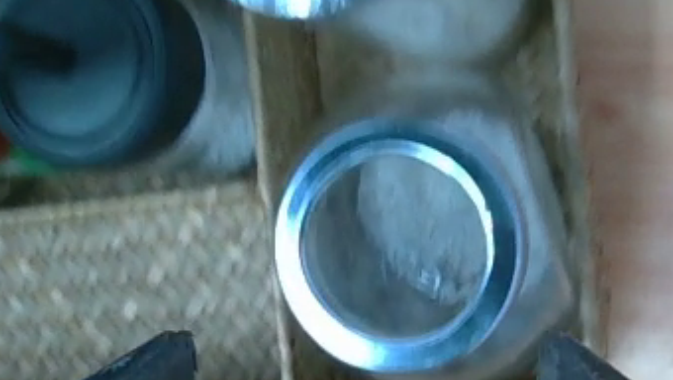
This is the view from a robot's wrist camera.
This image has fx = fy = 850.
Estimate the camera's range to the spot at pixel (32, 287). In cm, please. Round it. 39
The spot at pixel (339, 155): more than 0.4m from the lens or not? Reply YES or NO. NO
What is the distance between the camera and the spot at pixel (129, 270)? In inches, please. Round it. 15
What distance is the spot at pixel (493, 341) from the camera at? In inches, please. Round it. 9
